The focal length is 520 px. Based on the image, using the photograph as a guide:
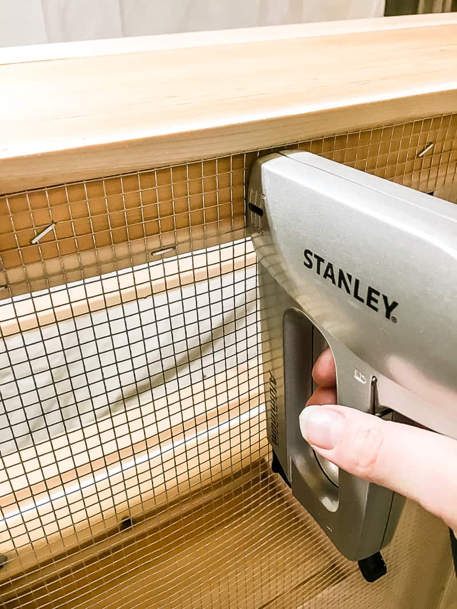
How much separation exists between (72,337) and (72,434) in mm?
124

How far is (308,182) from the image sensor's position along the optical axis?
273mm

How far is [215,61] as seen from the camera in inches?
17.3

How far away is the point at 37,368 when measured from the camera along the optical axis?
1.86ft

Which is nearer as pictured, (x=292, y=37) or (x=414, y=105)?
(x=414, y=105)

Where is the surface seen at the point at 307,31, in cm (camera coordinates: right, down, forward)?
(9, -32, 61)

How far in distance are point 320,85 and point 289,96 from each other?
4 cm

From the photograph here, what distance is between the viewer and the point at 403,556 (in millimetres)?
651

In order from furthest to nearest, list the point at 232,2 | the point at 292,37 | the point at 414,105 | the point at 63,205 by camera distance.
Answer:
1. the point at 232,2
2. the point at 292,37
3. the point at 414,105
4. the point at 63,205

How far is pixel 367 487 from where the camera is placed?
0.35 metres

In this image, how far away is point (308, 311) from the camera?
326mm

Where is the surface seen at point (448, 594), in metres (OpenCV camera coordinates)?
(0.33, 0.43, 0.77)

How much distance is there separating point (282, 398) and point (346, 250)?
0.67 ft

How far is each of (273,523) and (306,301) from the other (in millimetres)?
337

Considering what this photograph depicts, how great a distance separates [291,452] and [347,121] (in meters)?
0.27

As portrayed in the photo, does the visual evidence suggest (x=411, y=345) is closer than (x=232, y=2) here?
Yes

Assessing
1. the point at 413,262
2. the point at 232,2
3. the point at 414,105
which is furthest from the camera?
the point at 232,2

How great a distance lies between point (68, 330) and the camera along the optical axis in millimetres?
552

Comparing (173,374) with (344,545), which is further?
(173,374)

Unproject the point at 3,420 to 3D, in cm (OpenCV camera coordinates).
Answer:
(-22, 11, 51)

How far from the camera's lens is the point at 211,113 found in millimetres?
291

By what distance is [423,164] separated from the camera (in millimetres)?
399

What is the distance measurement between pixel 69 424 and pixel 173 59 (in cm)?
36
